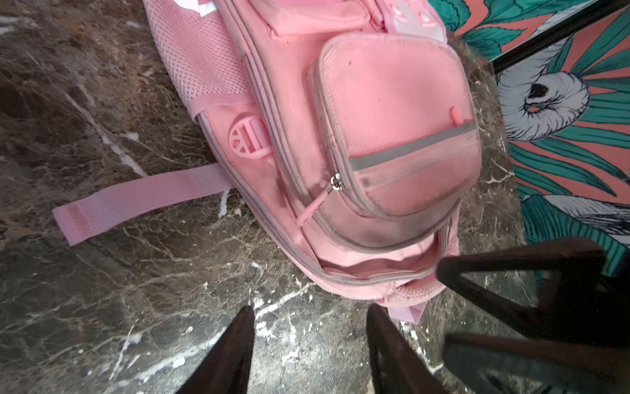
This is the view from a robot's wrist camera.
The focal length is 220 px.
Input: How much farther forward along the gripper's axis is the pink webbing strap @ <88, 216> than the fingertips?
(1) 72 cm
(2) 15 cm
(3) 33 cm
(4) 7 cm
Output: (4) 7 cm
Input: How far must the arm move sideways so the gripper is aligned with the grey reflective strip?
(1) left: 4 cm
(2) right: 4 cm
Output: (2) right: 4 cm
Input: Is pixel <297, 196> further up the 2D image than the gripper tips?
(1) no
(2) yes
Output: (2) yes
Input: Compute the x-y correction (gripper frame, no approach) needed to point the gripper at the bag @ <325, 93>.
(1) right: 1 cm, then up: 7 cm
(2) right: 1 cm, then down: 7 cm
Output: (1) right: 1 cm, then up: 7 cm
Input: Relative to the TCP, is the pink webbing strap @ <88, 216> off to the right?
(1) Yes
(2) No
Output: (2) No
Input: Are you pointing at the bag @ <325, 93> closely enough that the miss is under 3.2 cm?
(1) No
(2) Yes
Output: (1) No
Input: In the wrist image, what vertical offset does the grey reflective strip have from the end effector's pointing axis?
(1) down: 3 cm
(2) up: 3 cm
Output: (2) up: 3 cm
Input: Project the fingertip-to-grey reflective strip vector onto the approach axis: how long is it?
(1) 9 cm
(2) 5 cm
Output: (1) 9 cm
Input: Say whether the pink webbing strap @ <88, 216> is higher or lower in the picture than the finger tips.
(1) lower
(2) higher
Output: (2) higher
